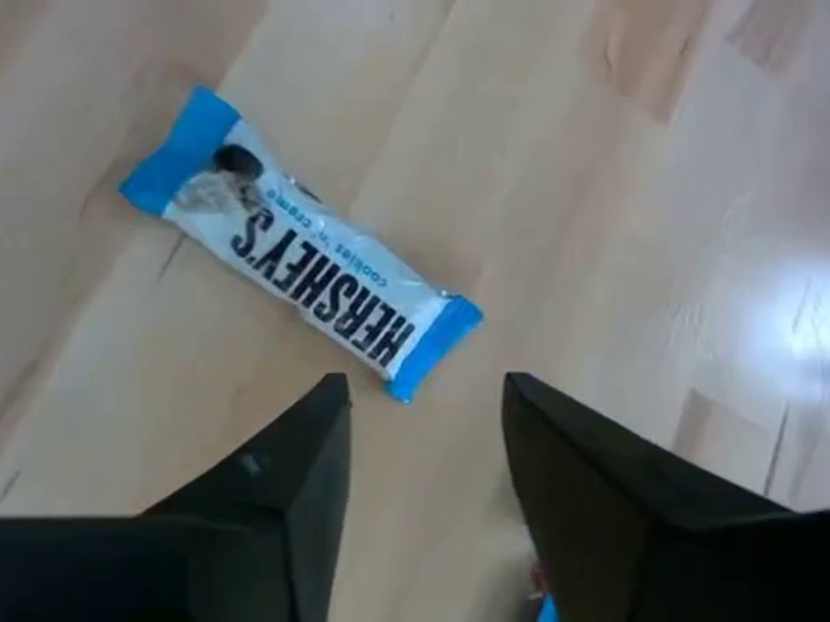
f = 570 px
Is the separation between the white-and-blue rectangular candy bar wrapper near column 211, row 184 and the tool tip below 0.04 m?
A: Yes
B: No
B
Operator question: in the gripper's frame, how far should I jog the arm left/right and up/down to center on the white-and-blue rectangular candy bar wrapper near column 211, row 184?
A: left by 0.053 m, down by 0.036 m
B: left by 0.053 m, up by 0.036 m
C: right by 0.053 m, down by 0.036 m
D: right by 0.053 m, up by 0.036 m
B
